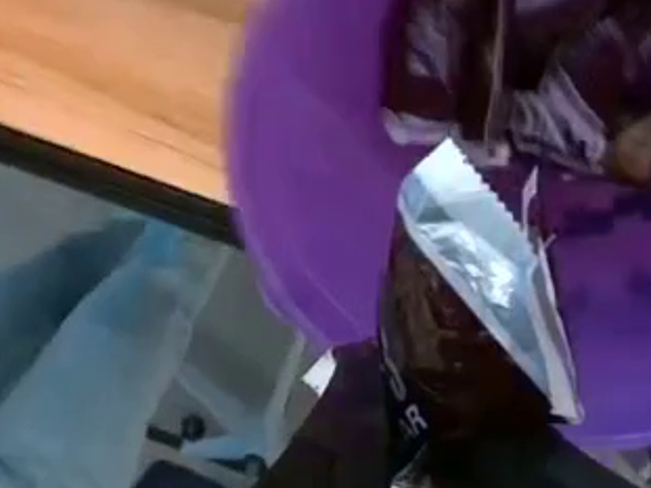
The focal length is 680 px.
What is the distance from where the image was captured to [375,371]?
9.6 centimetres

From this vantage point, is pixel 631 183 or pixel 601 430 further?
pixel 631 183

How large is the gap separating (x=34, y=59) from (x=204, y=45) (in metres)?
0.08

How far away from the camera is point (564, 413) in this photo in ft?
0.26

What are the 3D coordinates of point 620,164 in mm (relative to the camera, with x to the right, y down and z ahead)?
(95, -25, 214)

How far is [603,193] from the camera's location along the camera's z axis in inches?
9.01

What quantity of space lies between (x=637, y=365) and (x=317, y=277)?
0.09m

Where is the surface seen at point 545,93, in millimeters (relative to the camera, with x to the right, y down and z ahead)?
(67, -46, 204)

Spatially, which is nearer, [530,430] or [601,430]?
[530,430]

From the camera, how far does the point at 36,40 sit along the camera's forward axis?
0.29 meters

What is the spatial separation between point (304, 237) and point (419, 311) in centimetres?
8.9

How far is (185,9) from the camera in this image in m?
0.26

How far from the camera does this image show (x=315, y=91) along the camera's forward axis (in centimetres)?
17.6

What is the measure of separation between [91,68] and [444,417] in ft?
0.82

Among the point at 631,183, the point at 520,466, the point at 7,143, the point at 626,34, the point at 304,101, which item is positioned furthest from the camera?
the point at 7,143

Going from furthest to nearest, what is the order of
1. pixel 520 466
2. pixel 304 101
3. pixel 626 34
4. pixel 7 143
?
pixel 7 143, pixel 626 34, pixel 304 101, pixel 520 466

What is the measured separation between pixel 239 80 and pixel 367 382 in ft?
0.23

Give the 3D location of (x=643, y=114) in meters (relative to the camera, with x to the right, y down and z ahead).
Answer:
(0.098, -0.040, 0.204)

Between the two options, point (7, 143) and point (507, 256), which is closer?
point (507, 256)

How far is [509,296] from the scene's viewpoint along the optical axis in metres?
0.08

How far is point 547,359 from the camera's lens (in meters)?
0.08

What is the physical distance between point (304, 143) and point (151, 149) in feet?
0.48

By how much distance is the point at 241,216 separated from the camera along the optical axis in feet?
0.51
